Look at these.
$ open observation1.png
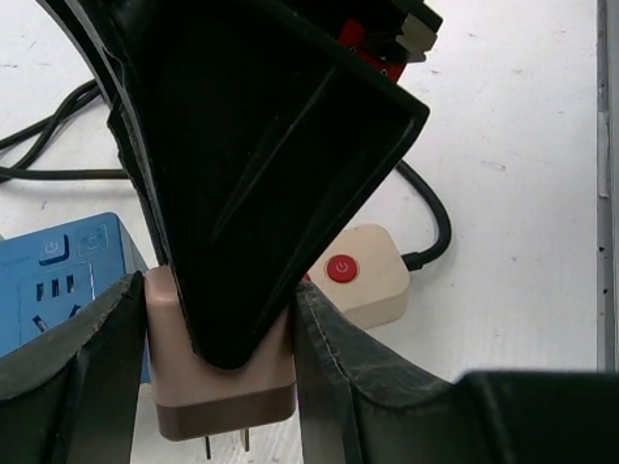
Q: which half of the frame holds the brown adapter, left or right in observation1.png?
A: Left
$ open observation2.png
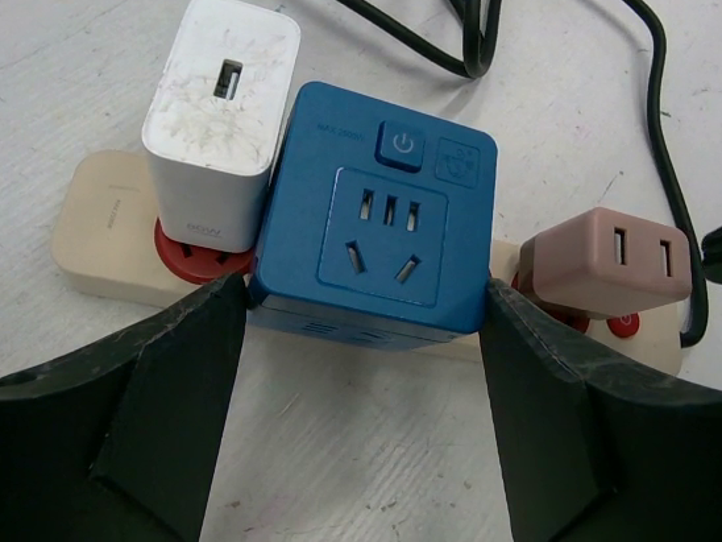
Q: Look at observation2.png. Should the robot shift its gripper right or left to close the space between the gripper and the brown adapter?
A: Right
